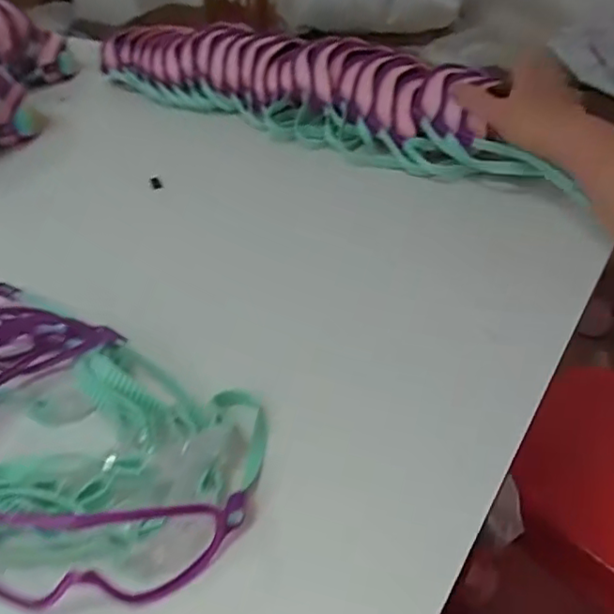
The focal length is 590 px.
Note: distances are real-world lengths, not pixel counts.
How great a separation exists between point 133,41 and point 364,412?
670mm

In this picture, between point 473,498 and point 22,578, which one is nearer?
point 22,578

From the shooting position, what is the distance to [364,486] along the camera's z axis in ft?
2.991

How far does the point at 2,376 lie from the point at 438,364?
1.952 ft

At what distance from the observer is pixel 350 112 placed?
0.689 m

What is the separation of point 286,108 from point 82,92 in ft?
1.108

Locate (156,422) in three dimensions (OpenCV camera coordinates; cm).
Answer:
(-9.4, 7.1, 36.9)

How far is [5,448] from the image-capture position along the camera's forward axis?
0.391 meters

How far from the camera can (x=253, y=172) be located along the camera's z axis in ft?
2.326

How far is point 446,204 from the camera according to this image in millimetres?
656

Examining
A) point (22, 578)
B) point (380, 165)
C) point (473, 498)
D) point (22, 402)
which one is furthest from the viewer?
point (473, 498)

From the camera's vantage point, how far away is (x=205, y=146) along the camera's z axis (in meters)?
0.703

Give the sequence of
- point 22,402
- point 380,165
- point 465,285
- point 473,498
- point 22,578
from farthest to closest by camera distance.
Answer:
point 473,498
point 465,285
point 380,165
point 22,402
point 22,578

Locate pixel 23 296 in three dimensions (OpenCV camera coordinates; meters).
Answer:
(-0.240, -0.009, 0.504)

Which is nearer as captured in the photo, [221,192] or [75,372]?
[75,372]

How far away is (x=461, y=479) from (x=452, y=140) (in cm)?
53.1

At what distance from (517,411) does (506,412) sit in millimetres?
18

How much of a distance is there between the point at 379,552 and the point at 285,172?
1.913 feet

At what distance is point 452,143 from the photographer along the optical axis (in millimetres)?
620

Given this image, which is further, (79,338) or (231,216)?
(231,216)

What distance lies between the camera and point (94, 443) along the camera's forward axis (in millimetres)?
395

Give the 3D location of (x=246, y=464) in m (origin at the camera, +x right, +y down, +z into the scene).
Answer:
(-0.038, 0.100, 0.377)

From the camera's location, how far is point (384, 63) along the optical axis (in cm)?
72.3
